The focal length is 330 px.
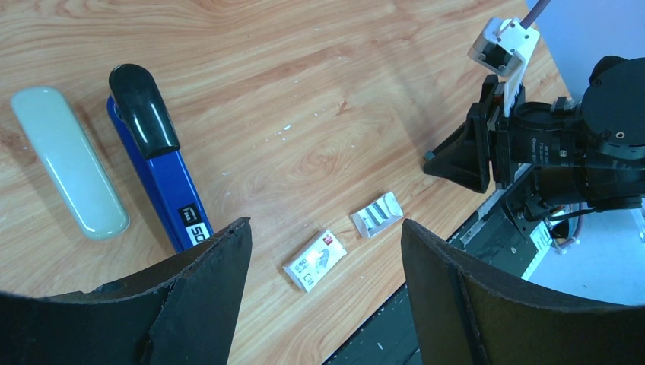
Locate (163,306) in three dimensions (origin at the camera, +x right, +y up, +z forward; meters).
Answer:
(-0.035, -0.025, 0.068)

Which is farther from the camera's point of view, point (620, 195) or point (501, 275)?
point (620, 195)

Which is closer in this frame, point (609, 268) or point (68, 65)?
point (68, 65)

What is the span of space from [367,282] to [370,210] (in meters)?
0.08

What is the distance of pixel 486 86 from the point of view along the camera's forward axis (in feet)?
1.05

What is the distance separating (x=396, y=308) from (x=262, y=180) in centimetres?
19.9

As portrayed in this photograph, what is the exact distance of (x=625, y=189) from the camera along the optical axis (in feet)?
1.27

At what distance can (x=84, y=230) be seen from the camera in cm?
21.1

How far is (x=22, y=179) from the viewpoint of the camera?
0.751ft

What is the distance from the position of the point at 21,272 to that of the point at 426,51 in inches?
19.13

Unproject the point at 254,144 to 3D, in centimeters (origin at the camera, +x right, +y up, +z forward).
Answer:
(-7.1, 4.0, 31.5)

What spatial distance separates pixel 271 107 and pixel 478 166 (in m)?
0.23

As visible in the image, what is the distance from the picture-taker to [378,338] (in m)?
0.34

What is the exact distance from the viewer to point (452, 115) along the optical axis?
459 mm

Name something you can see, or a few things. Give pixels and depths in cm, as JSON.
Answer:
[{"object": "stapler", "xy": [163, 186], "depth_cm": 22.8}, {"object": "white tag", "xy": [314, 261], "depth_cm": 30.3}]

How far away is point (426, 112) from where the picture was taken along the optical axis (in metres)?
0.43

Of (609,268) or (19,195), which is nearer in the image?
(19,195)

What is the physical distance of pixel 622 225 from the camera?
63.2cm
